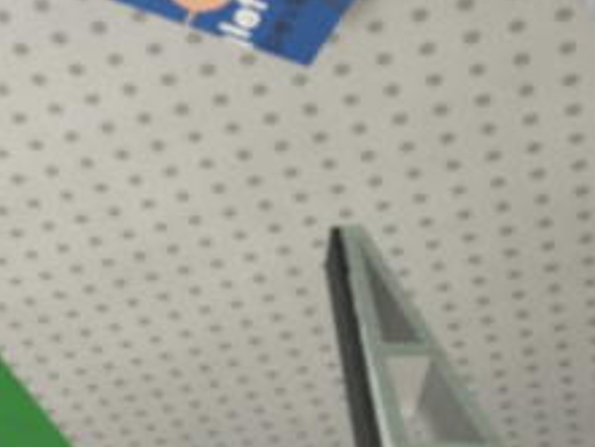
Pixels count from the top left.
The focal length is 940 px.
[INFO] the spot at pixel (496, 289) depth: 50.2 cm.
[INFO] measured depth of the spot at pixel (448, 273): 49.0 cm.
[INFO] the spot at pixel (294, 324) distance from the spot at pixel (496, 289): 10.4 cm.
